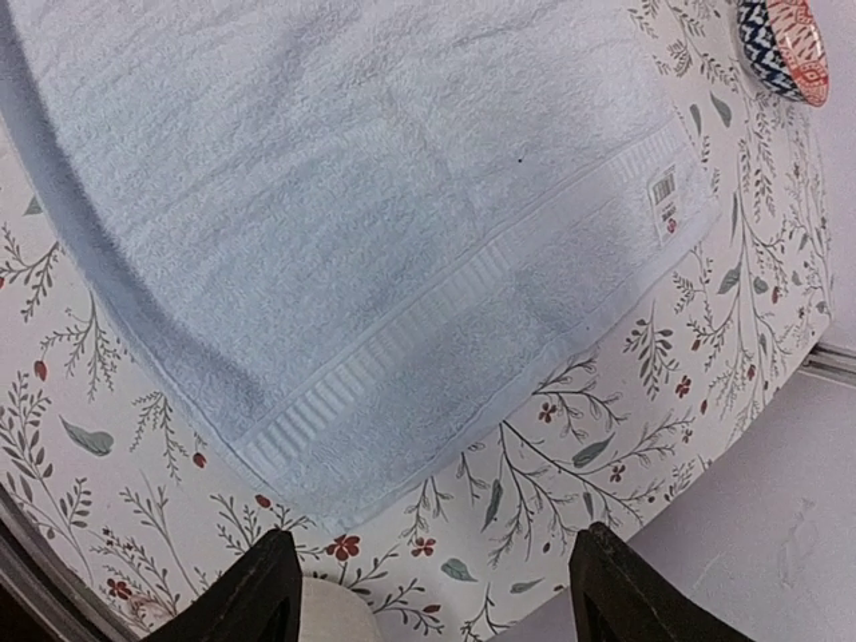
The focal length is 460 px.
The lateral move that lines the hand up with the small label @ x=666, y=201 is 14.9 centimetres right.
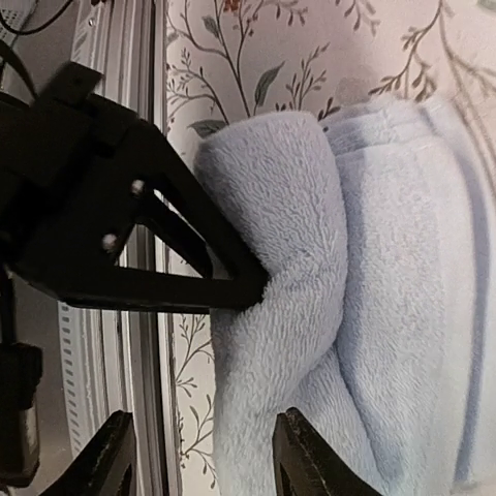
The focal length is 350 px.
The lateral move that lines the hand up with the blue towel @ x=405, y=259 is 7.8 centimetres right.
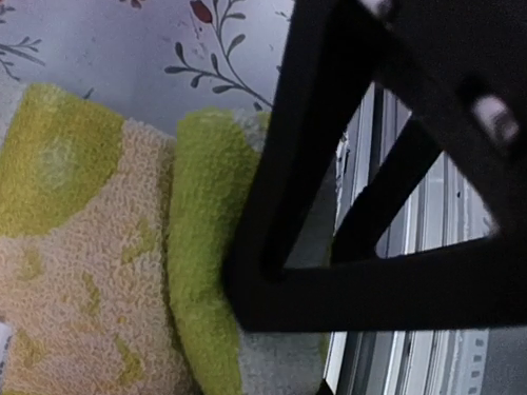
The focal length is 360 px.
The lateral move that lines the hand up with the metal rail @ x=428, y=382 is 8.6 centimetres right.
